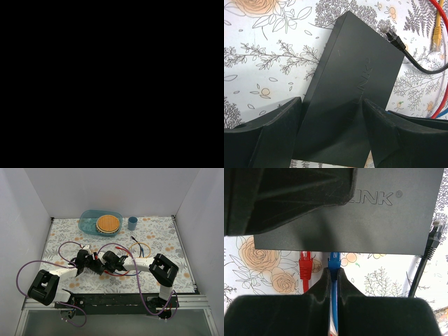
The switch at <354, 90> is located three centimetres from the end effector's fingertips.
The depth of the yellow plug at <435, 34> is twenty-four centimetres.
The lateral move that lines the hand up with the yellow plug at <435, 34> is eighteen centimetres to the right.
